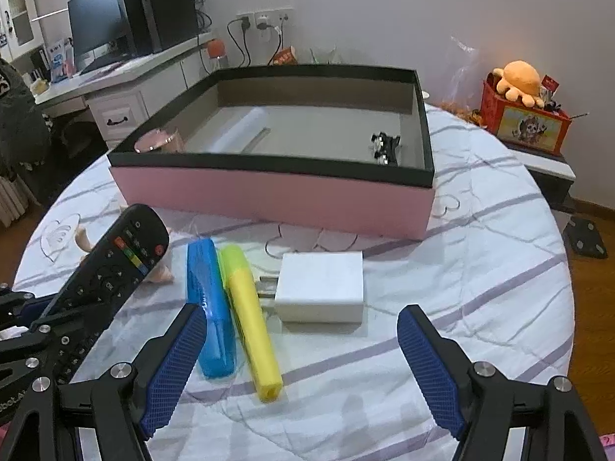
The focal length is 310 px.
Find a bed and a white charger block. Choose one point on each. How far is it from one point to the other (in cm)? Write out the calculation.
Bed: at (404, 386), depth ~ 13.8 cm
White charger block: at (320, 287), depth ~ 16.8 cm
Gap across the image ~ 6.6 cm
Depth gap = 16.8 - 13.8 = 3.0 cm
Total distance = sqrt(gap across the image**2 + depth gap**2) = sqrt(6.6**2 + 3.0**2) = 7.2 cm
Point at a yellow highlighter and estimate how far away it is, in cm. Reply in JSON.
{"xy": [252, 322], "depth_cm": 15.6}
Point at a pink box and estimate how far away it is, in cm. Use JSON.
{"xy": [276, 193], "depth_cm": 21.8}
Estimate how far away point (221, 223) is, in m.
0.244
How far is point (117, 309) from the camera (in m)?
0.158
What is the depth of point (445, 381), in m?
0.071
